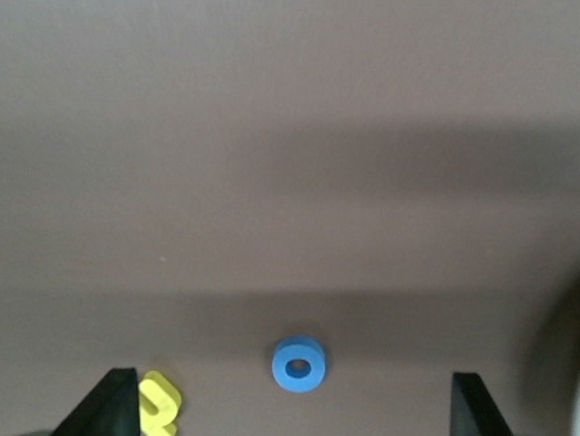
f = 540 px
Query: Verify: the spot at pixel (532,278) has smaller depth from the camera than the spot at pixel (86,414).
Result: no
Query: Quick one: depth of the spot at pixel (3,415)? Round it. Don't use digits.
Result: twenty-eight centimetres
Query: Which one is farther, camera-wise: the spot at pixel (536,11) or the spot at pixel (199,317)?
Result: the spot at pixel (199,317)
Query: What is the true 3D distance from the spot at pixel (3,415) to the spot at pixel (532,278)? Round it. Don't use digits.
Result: twenty-six centimetres
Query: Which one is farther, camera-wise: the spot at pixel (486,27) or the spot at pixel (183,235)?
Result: the spot at pixel (183,235)
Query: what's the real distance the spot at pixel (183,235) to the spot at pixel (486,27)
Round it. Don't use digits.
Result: sixteen centimetres
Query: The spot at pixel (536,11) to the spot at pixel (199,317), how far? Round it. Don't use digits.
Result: twenty centimetres
